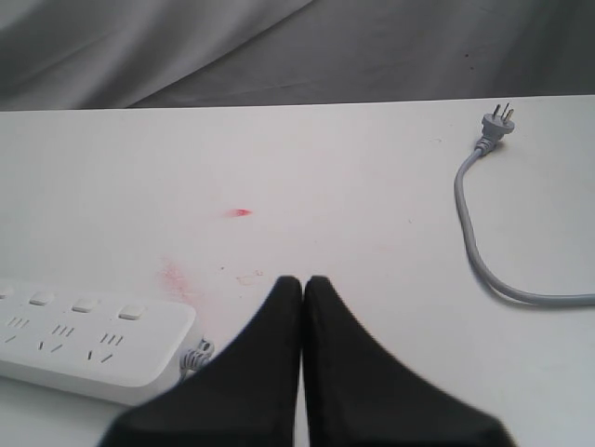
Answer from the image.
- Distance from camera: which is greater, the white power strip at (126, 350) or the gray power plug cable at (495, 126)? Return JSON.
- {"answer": "gray power plug cable"}
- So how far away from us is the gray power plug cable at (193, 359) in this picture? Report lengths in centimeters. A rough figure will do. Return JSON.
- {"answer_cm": 31}
